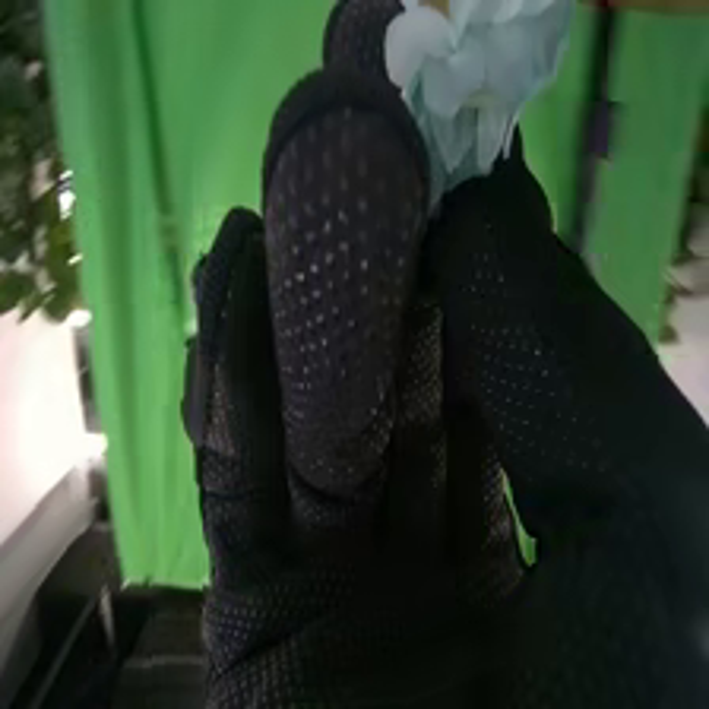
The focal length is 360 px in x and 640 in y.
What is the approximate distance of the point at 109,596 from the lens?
2622 millimetres

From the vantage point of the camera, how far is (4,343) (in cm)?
247.4

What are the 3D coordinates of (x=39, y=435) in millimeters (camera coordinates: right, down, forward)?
(-2501, 366, 2784)

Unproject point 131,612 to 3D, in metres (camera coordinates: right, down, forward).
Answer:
(-1.718, 1.110, 2.686)

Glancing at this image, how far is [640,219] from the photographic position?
3.415ft

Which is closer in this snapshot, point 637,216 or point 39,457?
point 637,216

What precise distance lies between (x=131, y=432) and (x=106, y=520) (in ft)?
9.117

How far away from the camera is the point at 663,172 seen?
103.3cm

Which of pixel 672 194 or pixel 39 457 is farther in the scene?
pixel 39 457

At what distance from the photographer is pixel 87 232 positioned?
1.109 m

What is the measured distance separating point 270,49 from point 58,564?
126.64 inches

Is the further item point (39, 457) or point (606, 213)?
point (39, 457)

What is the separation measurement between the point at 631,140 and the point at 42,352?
371.5 centimetres

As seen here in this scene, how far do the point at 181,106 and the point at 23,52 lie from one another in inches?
74.20

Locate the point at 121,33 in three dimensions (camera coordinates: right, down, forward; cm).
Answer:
(-69.5, -52.9, 104.3)

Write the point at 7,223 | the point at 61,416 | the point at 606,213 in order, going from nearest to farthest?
the point at 606,213 < the point at 7,223 < the point at 61,416

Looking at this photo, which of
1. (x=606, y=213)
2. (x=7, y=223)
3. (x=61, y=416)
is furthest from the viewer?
(x=61, y=416)

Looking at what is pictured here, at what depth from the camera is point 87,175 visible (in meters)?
1.079

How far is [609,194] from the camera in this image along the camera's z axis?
1012 millimetres

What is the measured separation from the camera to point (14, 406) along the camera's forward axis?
2558mm

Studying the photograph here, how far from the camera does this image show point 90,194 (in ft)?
3.581

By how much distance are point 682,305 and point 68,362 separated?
475.0cm

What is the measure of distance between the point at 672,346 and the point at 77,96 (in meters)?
3.349
